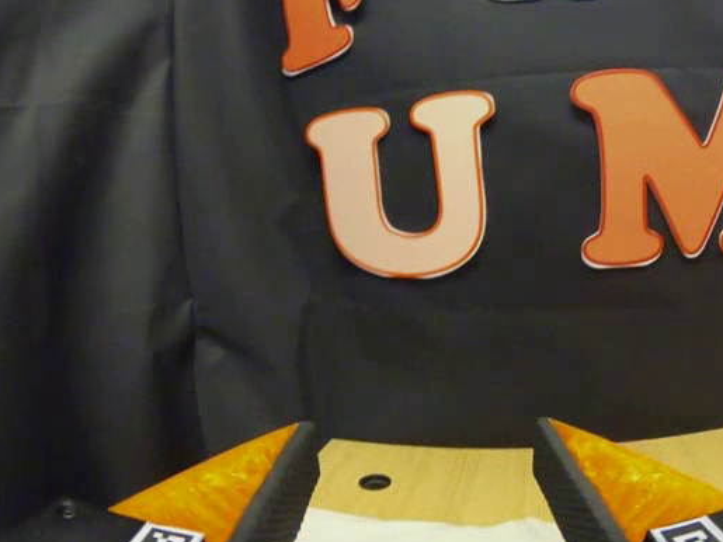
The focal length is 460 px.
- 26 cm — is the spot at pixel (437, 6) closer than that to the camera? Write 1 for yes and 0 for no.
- 0
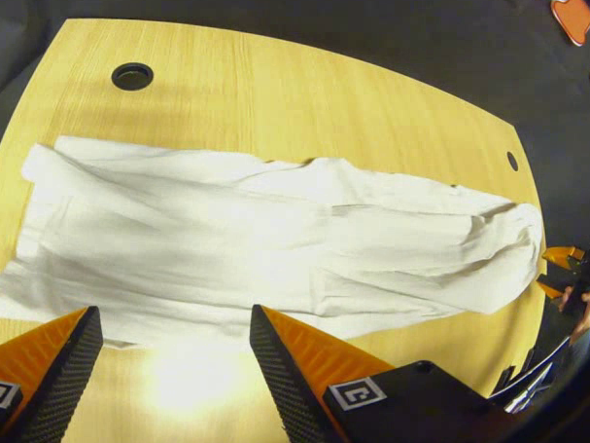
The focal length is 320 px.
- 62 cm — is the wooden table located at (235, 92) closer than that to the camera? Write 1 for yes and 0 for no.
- 1
